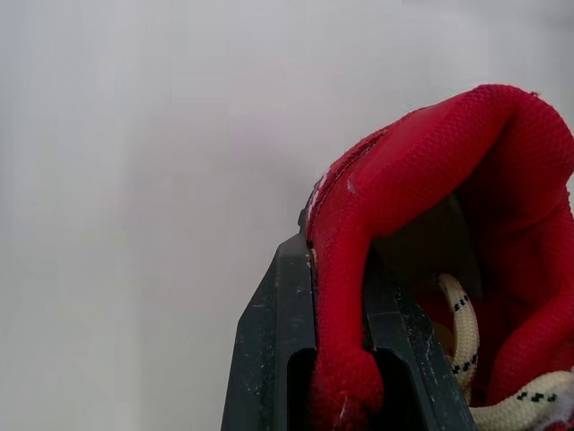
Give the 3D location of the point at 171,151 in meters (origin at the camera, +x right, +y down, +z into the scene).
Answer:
(-0.048, -0.027, 0.144)

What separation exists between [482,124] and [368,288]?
0.120 feet

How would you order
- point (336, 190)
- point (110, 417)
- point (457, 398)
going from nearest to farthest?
point (457, 398) < point (336, 190) < point (110, 417)

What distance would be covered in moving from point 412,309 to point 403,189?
0.022m

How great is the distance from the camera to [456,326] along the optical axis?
3.20 inches

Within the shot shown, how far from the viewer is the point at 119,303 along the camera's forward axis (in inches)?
4.88

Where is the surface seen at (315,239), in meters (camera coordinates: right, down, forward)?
(0.006, 0.005, 0.077)

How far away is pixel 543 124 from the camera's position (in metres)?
0.065

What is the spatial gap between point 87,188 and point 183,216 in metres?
0.038

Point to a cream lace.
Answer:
(462,331)

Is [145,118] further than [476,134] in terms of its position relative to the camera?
Yes

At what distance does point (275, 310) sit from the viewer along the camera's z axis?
0.215 feet

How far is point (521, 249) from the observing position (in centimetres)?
8.0

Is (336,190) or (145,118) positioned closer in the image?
(336,190)

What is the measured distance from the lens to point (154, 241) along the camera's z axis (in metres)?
0.134

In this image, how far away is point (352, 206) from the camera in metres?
0.064

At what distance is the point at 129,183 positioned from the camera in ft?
0.452

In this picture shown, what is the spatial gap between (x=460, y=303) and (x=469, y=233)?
19 mm
